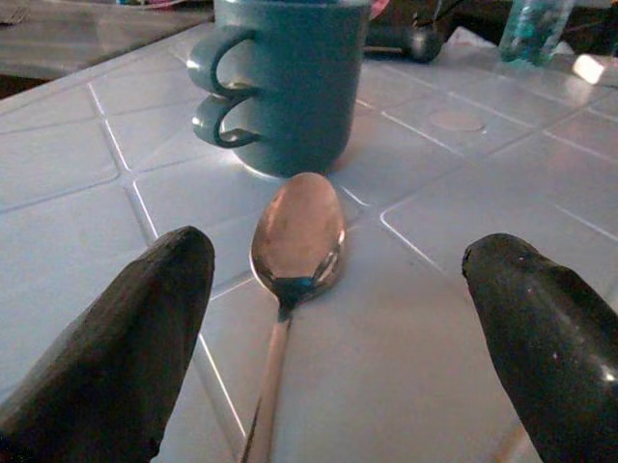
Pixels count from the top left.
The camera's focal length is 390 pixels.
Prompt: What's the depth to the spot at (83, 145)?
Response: About 24.2 cm from the camera.

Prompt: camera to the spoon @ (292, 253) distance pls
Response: Close to 16.1 cm.

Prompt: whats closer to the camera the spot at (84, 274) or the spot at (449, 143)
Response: Pretty sure it's the spot at (84, 274).

